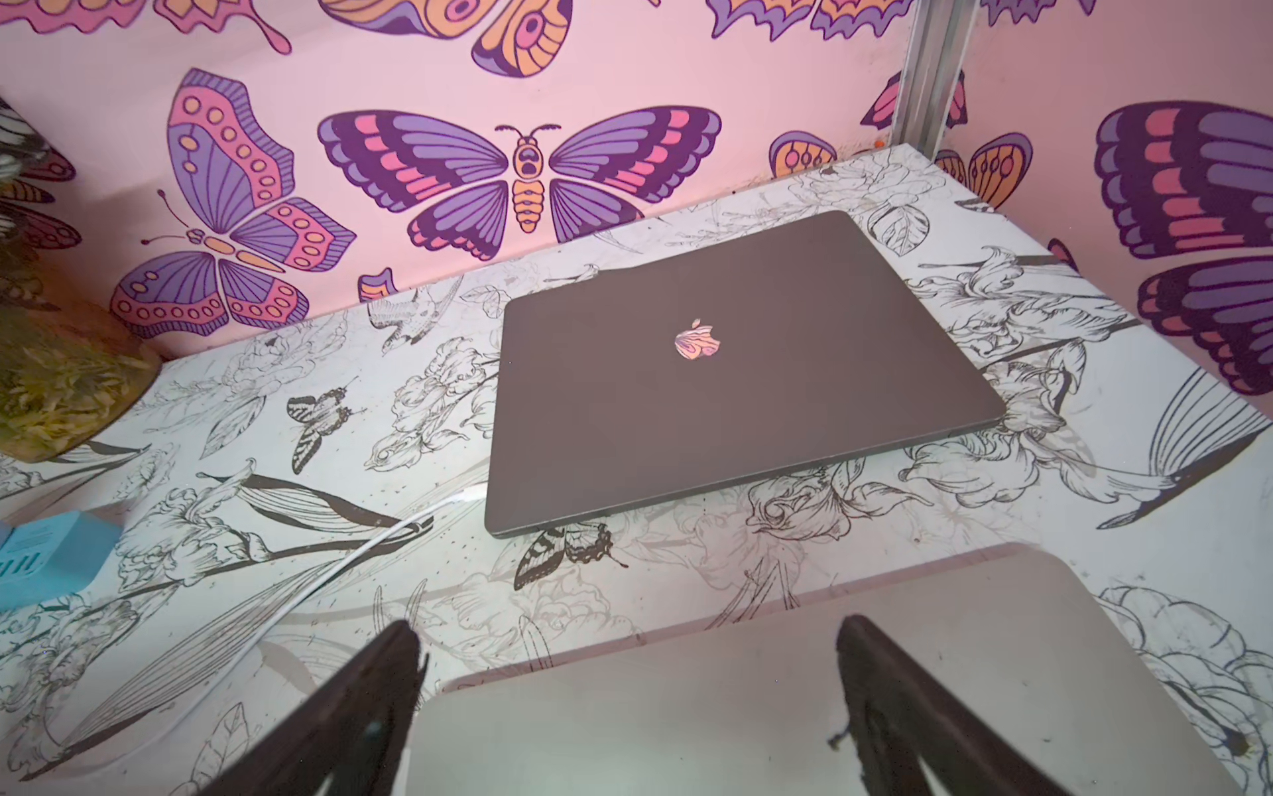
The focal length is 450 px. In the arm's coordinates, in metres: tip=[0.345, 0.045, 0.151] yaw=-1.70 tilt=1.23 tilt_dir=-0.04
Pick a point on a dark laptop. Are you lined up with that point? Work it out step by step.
Dark laptop: at (744, 360)
Going straight down, the gripper lands at: (702, 744)
Gap right in the picture ≈ 0.051 m
Gap up in the picture ≈ 0.195 m
Picture right, in the arm's axes = (cos(yaw), sin(yaw)) = (cos(-1.70), sin(-1.70)) = (-0.129, -0.992)
Picture up, in the arm's axes = (-sin(yaw), cos(yaw)) = (0.992, -0.129)
Move = gap right × picture right + gap up × picture up = 0.051 × (-0.129, -0.992) + 0.195 × (0.992, -0.129) = (0.187, -0.076) m
Target = tip + move = (0.345, 0.045) + (0.187, -0.076) = (0.532, -0.031) m
Distance to move = √(0.187² + (-0.076)²) = 0.202 m
Lined up (within 0.02 m)? 0.202 ≥ 0.02, so no
